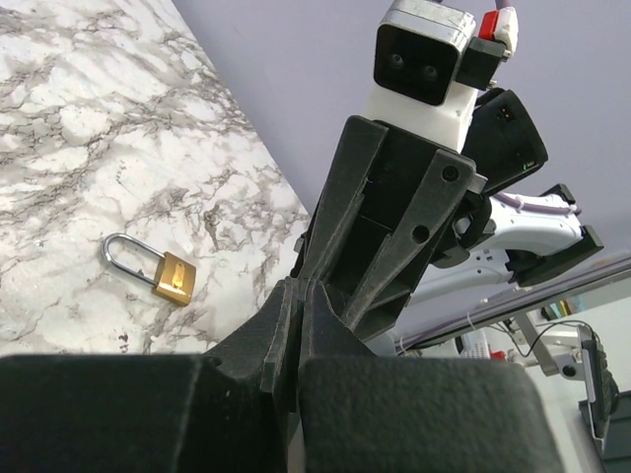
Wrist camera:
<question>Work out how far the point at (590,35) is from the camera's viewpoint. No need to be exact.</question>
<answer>0.62 m.</answer>
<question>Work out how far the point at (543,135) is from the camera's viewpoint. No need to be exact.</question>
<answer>0.69 m.</answer>
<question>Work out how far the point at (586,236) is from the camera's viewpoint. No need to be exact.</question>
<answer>0.45 m.</answer>
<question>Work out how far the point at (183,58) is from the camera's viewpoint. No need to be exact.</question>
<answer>0.72 m.</answer>
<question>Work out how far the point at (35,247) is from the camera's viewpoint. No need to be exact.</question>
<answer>0.36 m.</answer>
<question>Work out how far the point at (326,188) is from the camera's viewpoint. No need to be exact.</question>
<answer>0.20 m.</answer>
